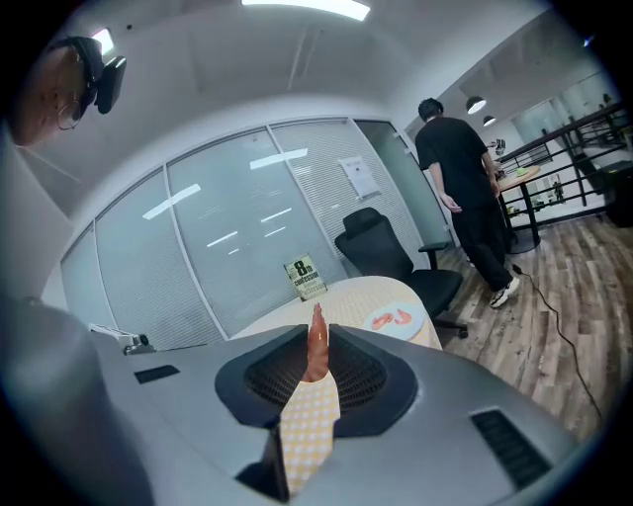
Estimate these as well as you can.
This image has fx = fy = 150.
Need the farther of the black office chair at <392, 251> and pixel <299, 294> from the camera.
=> The black office chair at <392, 251> sits farther back.
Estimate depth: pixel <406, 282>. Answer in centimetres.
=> 105.0 centimetres or so.
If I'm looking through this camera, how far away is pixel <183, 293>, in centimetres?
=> Somewhere near 90.2 centimetres.
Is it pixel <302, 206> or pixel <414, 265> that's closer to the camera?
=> That's pixel <302, 206>.
